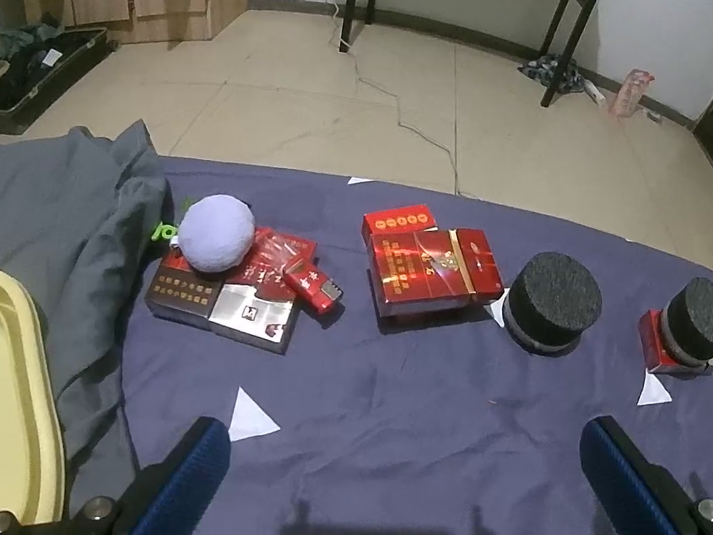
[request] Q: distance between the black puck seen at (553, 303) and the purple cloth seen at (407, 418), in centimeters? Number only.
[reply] 12.9
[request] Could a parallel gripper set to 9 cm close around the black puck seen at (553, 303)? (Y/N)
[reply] Y
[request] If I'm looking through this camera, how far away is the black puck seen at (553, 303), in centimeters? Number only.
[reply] 27.9
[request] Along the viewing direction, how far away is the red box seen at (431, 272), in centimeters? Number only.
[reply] 27.8
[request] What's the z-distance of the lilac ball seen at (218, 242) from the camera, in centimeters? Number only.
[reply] 25.7
